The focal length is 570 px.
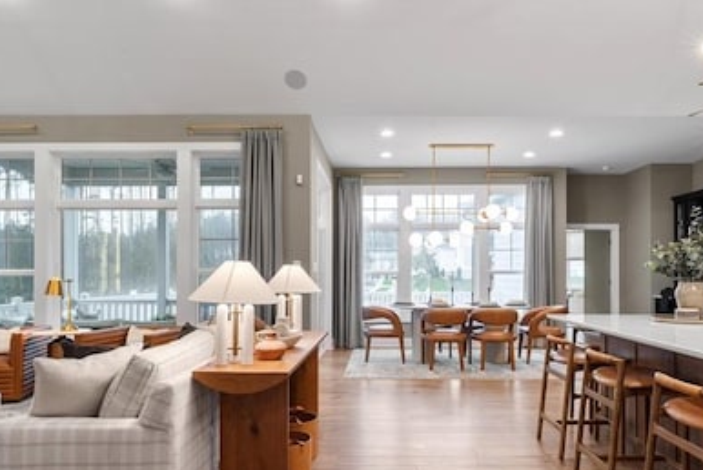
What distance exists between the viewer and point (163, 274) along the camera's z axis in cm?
663

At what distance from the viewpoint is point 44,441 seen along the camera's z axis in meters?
2.35

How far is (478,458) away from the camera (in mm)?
3505

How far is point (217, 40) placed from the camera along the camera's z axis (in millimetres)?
5534

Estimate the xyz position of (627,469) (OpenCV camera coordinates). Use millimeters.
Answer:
(1660, 1409, 3289)

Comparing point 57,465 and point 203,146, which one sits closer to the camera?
point 57,465

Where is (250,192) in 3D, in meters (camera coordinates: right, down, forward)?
(-1.09, -0.45, 6.27)

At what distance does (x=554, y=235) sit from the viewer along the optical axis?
9.08 metres

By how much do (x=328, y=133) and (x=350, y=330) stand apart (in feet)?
10.7

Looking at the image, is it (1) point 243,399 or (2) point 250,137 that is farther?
(2) point 250,137

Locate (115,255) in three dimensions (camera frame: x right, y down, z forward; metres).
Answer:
(-2.70, 0.26, 6.65)

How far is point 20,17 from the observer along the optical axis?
543cm

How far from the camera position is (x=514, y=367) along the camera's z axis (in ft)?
22.1

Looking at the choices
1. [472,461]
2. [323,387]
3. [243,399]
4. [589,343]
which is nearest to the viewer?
[243,399]

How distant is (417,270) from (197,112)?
4.60 m

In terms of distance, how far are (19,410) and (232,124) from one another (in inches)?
136

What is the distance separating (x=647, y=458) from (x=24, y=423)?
8.68ft

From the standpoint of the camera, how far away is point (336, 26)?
529cm

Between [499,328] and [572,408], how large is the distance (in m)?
2.83

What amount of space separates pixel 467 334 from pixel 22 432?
5443 mm

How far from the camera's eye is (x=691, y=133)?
7.11m

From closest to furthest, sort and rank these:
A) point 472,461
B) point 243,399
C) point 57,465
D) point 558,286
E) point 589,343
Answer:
point 57,465
point 243,399
point 472,461
point 589,343
point 558,286

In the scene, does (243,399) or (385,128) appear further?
(385,128)
